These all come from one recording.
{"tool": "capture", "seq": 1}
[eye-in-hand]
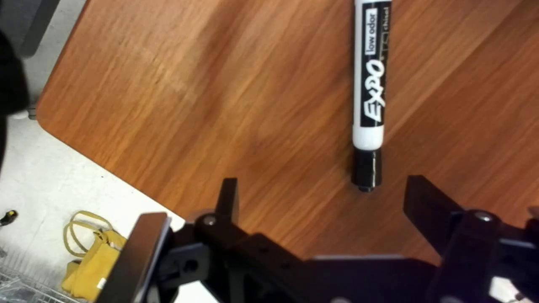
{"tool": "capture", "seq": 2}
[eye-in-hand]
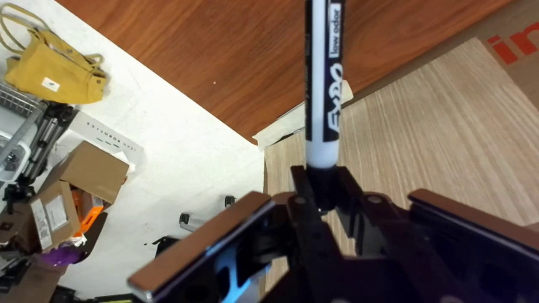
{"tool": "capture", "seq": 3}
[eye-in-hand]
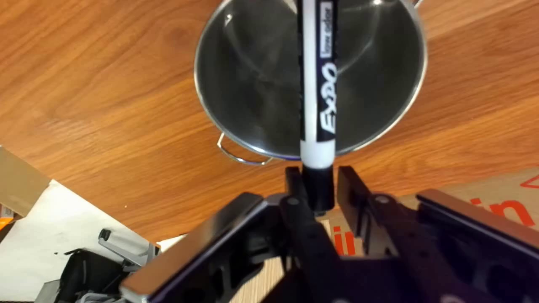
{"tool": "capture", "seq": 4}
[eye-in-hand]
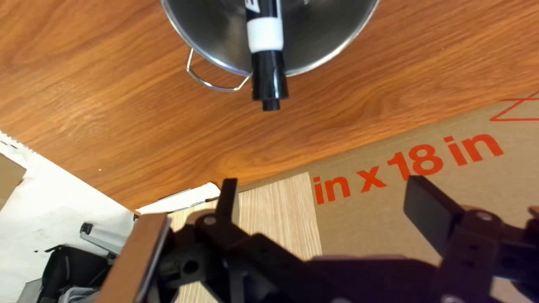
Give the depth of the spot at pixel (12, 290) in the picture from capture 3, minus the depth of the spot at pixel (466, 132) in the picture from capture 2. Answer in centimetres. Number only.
232.1
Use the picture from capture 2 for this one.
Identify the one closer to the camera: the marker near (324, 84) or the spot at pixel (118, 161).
marker near (324, 84)
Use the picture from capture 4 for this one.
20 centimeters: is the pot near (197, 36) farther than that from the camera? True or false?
False
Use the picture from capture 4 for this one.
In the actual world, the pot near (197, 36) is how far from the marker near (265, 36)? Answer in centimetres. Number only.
3.5
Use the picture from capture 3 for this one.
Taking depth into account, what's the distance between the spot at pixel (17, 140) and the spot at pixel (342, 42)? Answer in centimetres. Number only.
29.3
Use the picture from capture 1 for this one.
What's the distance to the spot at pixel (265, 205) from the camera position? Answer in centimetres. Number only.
21.6
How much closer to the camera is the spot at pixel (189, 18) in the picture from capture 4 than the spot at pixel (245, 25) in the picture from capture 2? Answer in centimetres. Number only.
9.8
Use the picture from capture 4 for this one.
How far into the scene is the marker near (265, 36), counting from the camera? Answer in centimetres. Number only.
14.7
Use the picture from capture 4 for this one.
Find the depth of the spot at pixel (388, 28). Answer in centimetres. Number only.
21.6
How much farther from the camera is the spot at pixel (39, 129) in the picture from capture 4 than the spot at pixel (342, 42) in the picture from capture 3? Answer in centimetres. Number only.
11.2
